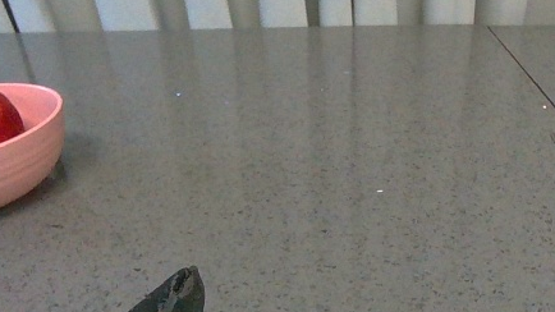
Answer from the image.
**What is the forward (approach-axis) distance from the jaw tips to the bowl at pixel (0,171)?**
18.0 cm

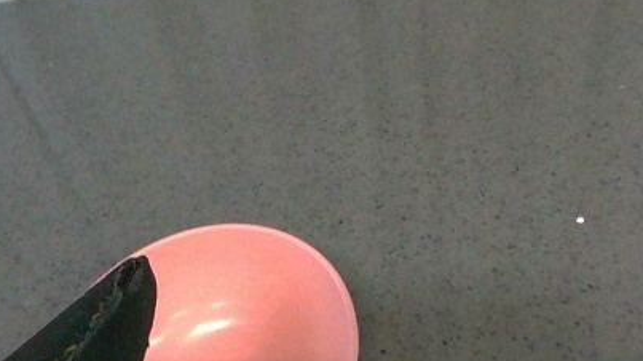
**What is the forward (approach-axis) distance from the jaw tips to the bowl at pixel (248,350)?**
14.2 cm

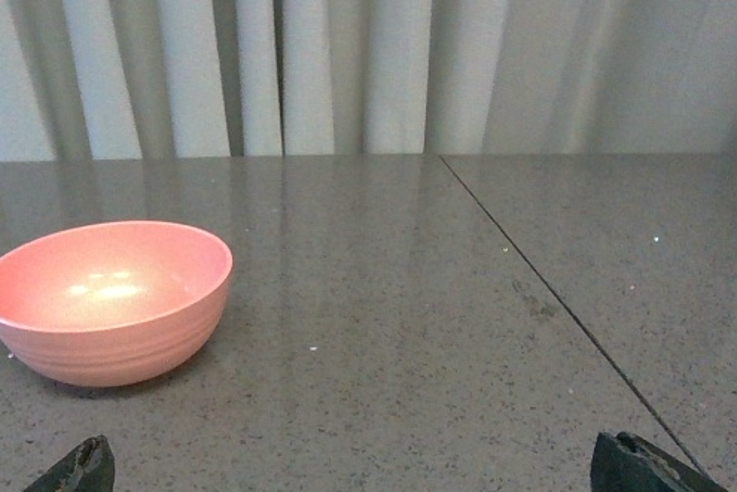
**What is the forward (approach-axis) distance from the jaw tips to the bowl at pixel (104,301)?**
26.4 cm

